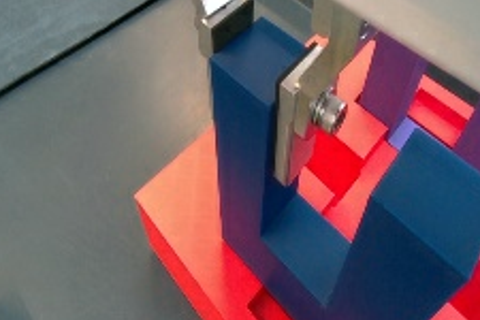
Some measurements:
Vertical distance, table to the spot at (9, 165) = 0 mm.
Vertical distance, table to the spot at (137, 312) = 0 mm.
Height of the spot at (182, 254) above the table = 53 mm.
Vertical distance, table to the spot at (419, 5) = 199 mm.
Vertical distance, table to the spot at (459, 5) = 201 mm.
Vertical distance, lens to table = 233 mm.
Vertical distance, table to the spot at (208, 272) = 53 mm.
